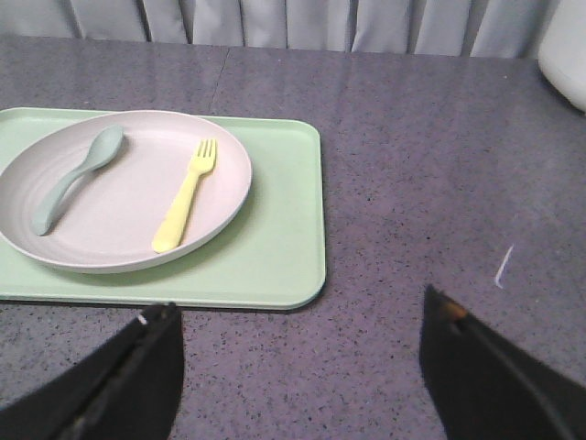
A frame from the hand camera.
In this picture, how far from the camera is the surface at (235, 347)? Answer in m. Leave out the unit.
0.322

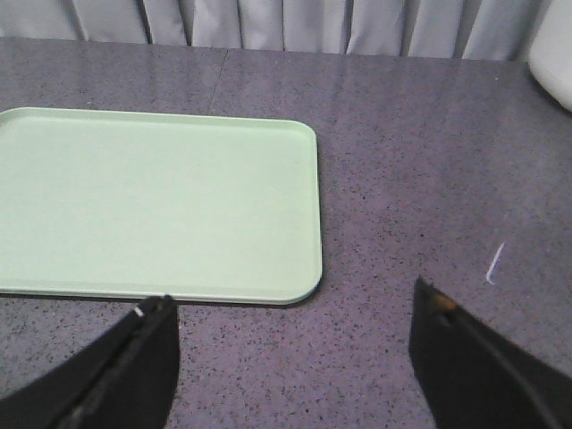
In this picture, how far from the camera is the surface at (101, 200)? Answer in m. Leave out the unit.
0.427

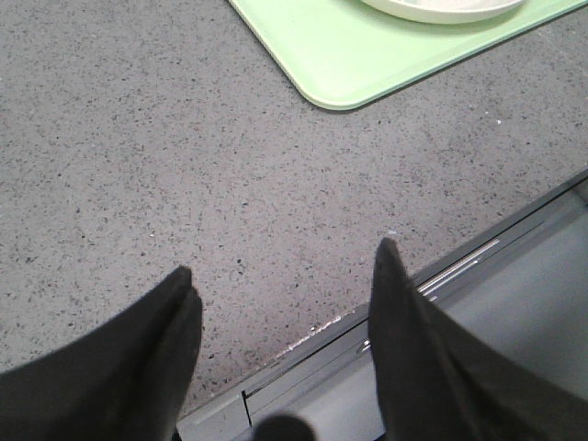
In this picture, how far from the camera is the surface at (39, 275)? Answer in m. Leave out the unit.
0.274

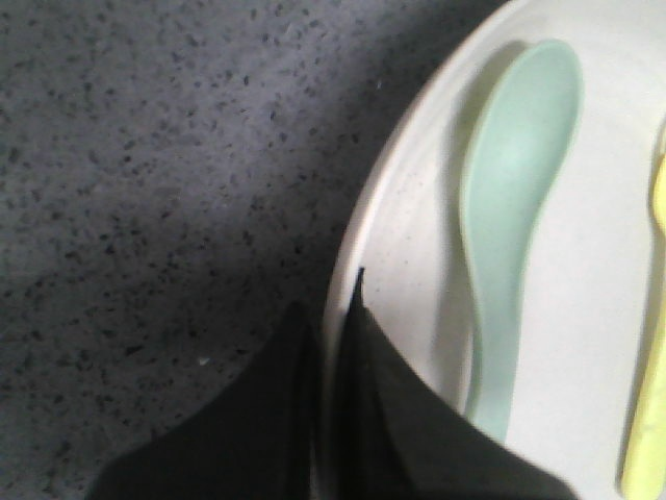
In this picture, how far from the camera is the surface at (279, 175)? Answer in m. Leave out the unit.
0.150

